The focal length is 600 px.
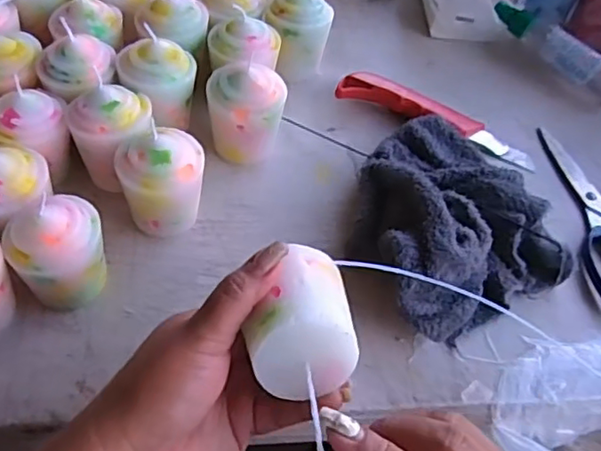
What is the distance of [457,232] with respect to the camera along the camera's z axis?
385 millimetres

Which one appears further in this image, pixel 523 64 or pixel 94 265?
pixel 523 64

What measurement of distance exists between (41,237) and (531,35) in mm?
482

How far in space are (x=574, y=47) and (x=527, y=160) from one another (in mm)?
128

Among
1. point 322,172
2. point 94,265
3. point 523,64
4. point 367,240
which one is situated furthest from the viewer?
point 523,64

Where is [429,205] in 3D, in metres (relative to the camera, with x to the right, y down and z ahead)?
(0.080, -0.013, 0.385)

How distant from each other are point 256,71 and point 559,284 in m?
0.261

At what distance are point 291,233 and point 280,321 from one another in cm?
17.4

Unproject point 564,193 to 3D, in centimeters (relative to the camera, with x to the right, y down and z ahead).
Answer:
(20.6, -2.5, 48.8)

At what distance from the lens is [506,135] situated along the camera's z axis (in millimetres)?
528

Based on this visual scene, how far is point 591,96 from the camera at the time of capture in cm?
57.0

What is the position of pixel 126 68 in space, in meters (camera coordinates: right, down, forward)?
(-0.128, -0.115, 0.431)

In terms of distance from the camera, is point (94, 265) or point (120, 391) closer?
point (120, 391)

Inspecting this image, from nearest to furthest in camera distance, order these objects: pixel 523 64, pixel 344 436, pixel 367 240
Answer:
pixel 344 436 → pixel 367 240 → pixel 523 64

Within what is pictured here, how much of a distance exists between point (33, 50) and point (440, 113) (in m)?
0.329

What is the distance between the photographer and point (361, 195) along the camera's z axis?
442 millimetres

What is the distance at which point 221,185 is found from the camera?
45.9cm

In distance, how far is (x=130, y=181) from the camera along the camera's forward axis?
0.377 m

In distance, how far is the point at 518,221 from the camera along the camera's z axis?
42.0cm

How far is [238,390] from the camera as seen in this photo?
0.989ft

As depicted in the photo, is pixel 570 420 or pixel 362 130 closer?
pixel 570 420

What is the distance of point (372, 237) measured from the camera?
40.9cm

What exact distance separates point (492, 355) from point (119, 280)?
0.818 feet
